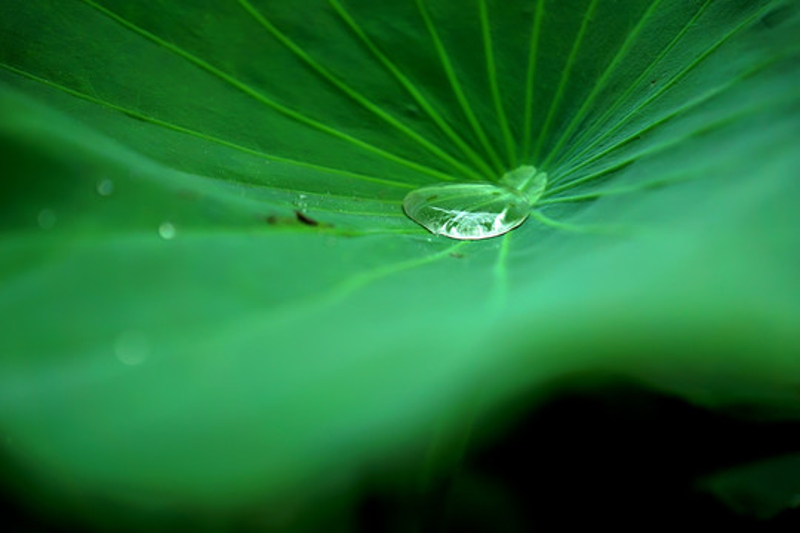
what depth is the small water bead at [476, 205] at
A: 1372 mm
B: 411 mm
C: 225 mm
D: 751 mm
C

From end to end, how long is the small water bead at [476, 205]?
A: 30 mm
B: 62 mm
A

